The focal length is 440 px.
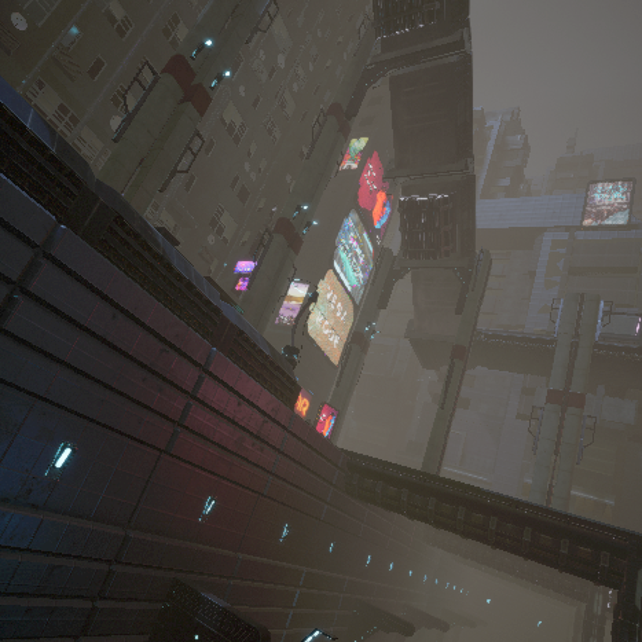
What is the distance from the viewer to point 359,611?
26.5 meters

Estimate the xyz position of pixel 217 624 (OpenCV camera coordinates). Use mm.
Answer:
(-2990, 8793, 11929)

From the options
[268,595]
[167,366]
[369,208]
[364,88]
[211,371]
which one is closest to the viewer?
[167,366]

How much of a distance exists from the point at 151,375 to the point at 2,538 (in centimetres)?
514

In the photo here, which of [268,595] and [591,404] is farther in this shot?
[591,404]

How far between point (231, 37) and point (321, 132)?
848 centimetres

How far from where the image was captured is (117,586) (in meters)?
11.3

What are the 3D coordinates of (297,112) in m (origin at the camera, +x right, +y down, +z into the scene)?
(-2.06, -16.53, 36.19)

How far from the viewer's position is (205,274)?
28674mm

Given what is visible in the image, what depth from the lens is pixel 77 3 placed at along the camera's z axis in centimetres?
2025

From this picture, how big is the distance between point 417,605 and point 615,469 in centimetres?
2116

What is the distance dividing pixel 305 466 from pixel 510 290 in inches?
1782

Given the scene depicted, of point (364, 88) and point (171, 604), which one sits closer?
point (171, 604)

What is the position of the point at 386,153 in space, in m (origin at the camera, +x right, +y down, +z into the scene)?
(6.80, -17.89, 49.69)

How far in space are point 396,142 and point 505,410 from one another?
3151 cm

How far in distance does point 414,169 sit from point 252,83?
12.7m

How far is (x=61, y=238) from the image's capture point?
30.8 ft

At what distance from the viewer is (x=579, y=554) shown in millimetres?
18326

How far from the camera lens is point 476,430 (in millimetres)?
49500

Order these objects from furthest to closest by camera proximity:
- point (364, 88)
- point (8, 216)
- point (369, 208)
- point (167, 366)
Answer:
point (369, 208) > point (364, 88) > point (167, 366) > point (8, 216)

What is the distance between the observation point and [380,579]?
31.1 metres

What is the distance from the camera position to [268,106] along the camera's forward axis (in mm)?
32983

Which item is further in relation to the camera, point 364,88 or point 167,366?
point 364,88
